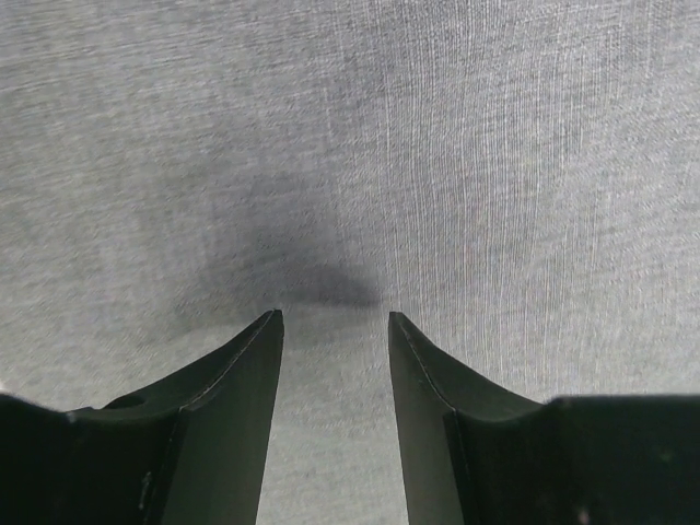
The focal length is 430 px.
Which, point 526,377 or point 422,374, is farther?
point 526,377

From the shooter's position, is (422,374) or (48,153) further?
(48,153)

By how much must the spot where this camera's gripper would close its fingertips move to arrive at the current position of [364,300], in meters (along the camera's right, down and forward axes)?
(0.011, -0.007, 0.010)

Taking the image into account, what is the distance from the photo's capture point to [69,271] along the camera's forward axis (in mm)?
137

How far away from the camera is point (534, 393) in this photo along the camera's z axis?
19.4 cm

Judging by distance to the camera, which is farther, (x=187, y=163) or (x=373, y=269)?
(x=373, y=269)

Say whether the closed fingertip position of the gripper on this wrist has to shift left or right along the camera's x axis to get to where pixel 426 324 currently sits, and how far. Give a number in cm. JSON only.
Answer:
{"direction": "right", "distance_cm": 3.5}

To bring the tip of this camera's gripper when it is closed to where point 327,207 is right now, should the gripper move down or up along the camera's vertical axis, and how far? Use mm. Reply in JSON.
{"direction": "up", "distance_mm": 39}

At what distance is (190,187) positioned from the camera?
0.13 metres

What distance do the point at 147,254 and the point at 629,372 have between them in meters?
0.21

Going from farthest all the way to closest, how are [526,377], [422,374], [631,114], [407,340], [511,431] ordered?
[526,377] > [631,114] > [407,340] > [422,374] > [511,431]

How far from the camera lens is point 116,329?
149mm

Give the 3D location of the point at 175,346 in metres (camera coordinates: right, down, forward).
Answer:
(-0.065, 0.029, 0.155)

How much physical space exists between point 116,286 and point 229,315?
3.8cm

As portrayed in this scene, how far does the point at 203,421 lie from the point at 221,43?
0.10 meters

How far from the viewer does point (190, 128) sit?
4.89 inches

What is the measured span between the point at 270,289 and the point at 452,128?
0.08 meters

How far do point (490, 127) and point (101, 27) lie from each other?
0.12 m

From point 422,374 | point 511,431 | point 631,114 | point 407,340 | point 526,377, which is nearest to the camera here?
point 511,431

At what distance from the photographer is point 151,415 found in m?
0.06

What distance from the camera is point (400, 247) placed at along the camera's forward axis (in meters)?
0.15

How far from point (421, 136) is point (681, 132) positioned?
0.310 feet

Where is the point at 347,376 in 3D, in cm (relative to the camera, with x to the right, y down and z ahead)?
(-0.2, 4.4, 17.3)

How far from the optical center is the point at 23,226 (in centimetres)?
12.9

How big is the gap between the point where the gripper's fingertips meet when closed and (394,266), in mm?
29

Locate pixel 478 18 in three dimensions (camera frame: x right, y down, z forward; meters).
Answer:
(0.036, -0.072, 0.123)

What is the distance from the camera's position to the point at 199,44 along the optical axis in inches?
4.54
